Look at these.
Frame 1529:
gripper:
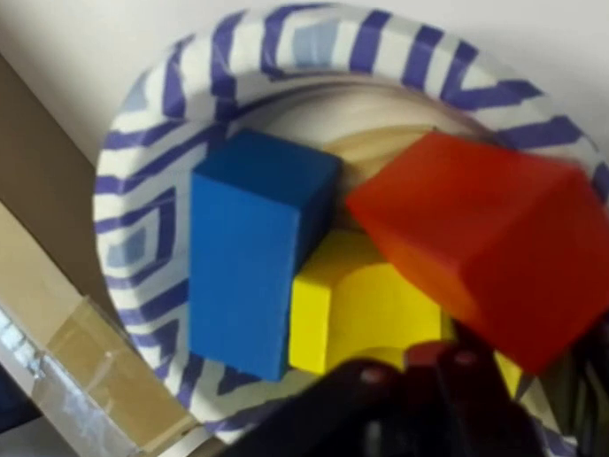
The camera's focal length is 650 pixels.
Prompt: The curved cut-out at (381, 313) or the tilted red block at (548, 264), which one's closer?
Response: The tilted red block

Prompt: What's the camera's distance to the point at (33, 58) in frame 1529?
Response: Approx. 290 mm

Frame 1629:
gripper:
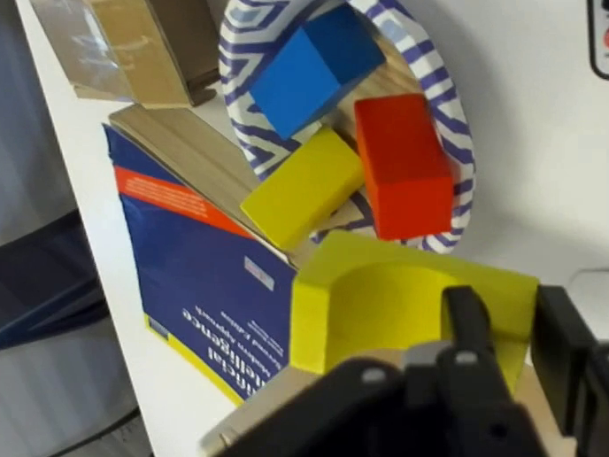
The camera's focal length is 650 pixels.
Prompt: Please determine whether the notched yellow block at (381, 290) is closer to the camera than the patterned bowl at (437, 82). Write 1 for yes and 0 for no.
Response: 1

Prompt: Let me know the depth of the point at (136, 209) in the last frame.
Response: Approx. 496 mm

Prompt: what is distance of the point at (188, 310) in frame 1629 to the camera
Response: Approx. 536 mm

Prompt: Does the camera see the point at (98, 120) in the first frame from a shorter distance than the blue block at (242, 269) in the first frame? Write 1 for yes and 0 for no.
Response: 0

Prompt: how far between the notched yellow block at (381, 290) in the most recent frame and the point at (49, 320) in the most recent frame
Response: Approx. 1242 mm

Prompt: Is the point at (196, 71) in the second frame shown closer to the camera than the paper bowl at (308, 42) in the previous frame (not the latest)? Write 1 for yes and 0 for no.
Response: 0

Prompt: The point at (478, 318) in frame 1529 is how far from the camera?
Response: Approx. 113 mm

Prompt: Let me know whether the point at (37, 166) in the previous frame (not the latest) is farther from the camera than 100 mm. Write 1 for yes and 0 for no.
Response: 1

